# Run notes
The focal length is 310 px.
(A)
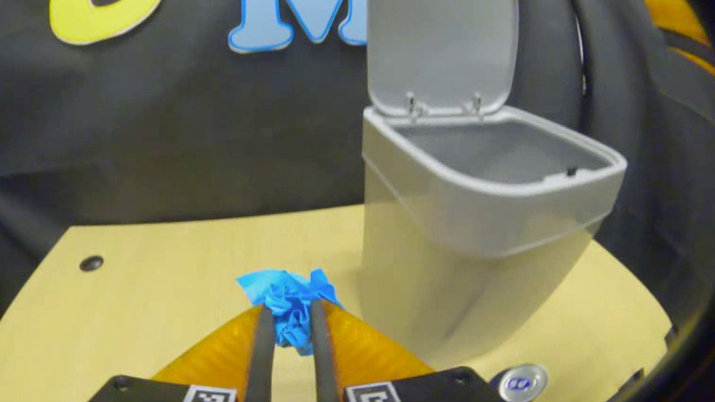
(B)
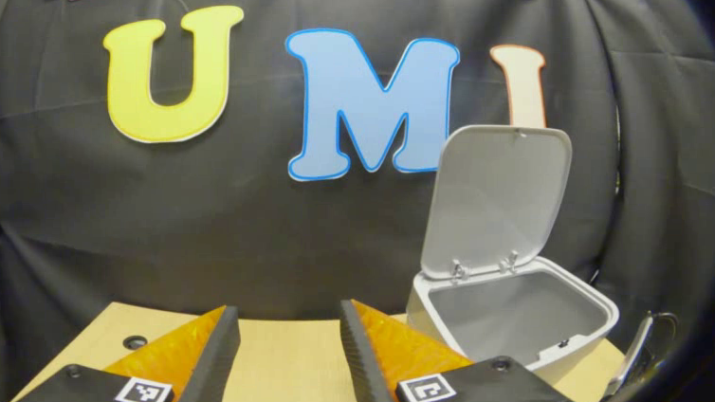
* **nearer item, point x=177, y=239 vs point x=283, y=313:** point x=177, y=239
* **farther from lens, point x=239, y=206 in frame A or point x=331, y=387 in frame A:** point x=239, y=206 in frame A
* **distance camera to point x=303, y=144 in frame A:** 605mm
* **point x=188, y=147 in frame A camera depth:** 529mm
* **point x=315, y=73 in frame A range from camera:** 539mm
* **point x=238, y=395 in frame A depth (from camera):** 67mm
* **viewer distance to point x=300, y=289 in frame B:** 654mm
